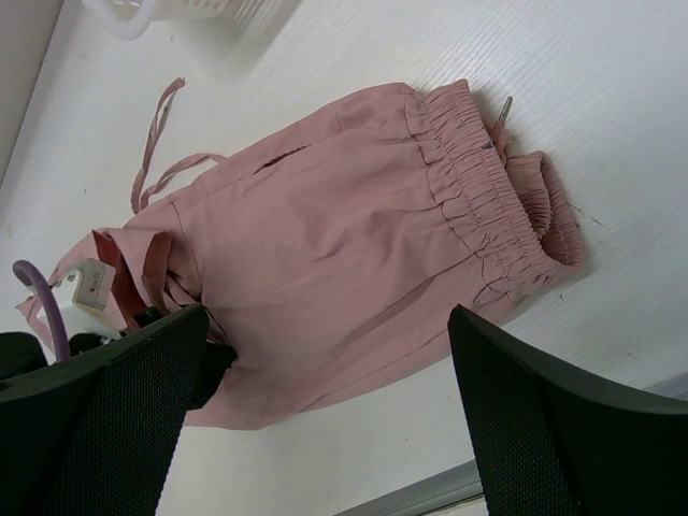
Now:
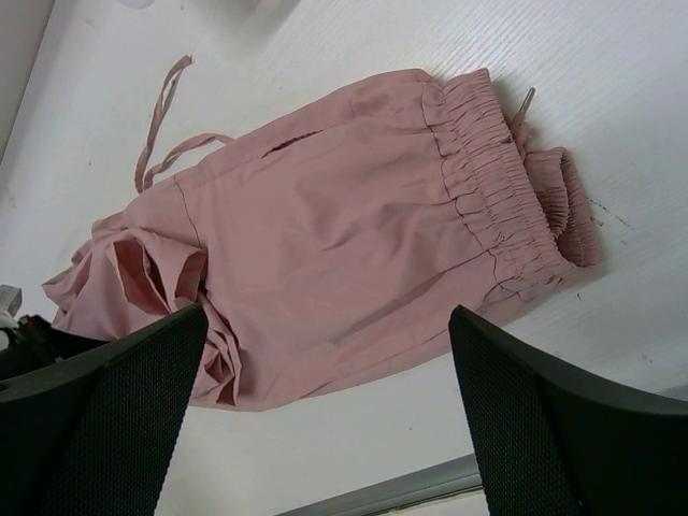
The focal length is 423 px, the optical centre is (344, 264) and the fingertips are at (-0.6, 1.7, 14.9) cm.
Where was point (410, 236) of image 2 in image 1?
[399, 242]
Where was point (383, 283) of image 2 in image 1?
[375, 290]
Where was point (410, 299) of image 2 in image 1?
[403, 306]
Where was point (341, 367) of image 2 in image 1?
[338, 377]
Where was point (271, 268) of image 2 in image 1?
[265, 280]
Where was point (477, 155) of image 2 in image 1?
[460, 161]
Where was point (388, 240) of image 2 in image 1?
[378, 247]
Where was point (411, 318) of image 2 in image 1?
[405, 325]
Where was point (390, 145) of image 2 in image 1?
[377, 155]
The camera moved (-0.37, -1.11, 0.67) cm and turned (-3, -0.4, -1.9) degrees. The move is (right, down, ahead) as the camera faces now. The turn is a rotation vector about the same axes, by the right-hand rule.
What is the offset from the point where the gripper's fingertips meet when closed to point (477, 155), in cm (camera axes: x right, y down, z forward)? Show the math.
Same point in image 1: (460, 161)
Lens distortion: small
With the camera's turn undone = (460, 161) rotated by (3, 0.4, 1.9) degrees = (469, 141)
Parallax in y = 141 − 155 = -14 px
Pixels from centre = 141 − 264 = -123 px
Depth = (focal length × move down − pixels from centre × move ahead) ÷ parallax = (423 × (-1.11) − (-123) × 0.67) ÷ (-14) = (-469.53 − (-82.41)) ÷ (-14) = -387.12 ÷ (-14) = 27.7 cm
Right of the camera = (x − centre x) × depth ÷ focal length = (477 − 344) × 27.7 ÷ 423 = 8.7 cm
Down from the camera = (y − centre y) × depth ÷ focal length = (155 − 264) × 27.7 ÷ 423 = -7.1 cm
From the fingertips = (right, down, depth) − fingertips = (8.7, -7.1, 27.7) − (-0.6, 1.7, 14.9) = (9.3, -8.8, 12.8) cm
Would closing now pinch that exact spot? no
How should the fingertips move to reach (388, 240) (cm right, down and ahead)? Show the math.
Same point in image 1: (378, 247)
Lens distortion: small
With the camera's turn undone = (378, 247) rotated by (3, 0.4, 1.9) degrees = (382, 226)
Parallax in y = 226 − 240 = -14 px
Pixels from centre = 226 − 264 = -38 px
Depth = (focal length × move down − pixels from centre × move ahead) ÷ parallax = (423 × (-1.11) − (-38) × 0.67) ÷ (-14) = (-469.53 − (-25.46)) ÷ (-14) = -444.07 ÷ (-14) = 31.7 cm
Right of the camera = (x − centre x) × depth ÷ focal length = (388 − 344) × 31.7 ÷ 423 = 3.3 cm
Down from the camera = (y − centre y) × depth ÷ focal length = (240 − 264) × 31.7 ÷ 423 = -1.8 cm
From the fingertips = (right, down, depth) − fingertips = (3.3, -1.8, 31.7) − (-0.6, 1.7, 14.9) = (3.9, -3.5, 16.8) cm
Would closing now pinch that exact spot? no
